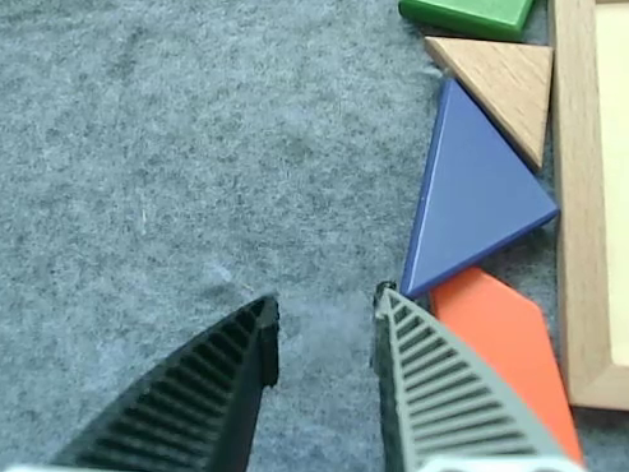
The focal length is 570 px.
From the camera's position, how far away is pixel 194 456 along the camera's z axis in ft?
0.279

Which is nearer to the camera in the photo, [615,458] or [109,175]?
[615,458]

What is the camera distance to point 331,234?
16.0 cm

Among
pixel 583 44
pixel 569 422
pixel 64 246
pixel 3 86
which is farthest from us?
pixel 3 86

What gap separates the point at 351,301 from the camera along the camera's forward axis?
15.6 centimetres

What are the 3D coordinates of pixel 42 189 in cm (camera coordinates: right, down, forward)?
(-8.6, -1.5, 18.3)

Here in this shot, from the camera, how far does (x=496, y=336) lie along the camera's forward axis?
0.137 meters

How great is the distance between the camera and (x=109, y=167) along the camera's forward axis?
179mm

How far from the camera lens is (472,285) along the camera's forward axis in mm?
142

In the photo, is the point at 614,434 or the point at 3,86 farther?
the point at 3,86

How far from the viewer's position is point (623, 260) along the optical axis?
0.143 meters

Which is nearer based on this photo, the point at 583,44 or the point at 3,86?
the point at 583,44

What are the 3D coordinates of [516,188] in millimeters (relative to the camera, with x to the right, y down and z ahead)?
(50, -12, 144)

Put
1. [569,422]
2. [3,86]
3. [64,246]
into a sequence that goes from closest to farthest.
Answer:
[569,422] → [64,246] → [3,86]

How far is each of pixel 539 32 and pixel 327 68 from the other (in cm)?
6.0

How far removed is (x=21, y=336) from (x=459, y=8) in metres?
0.158

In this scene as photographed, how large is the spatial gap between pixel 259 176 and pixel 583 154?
86mm

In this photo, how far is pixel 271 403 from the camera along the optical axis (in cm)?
15.4

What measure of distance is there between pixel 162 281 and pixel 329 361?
53mm

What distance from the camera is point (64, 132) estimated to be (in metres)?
0.186

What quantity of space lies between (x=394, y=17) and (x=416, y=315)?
98 millimetres

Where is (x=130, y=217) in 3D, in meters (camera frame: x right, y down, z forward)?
(-0.055, -0.006, 0.173)

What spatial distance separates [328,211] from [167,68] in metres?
0.071
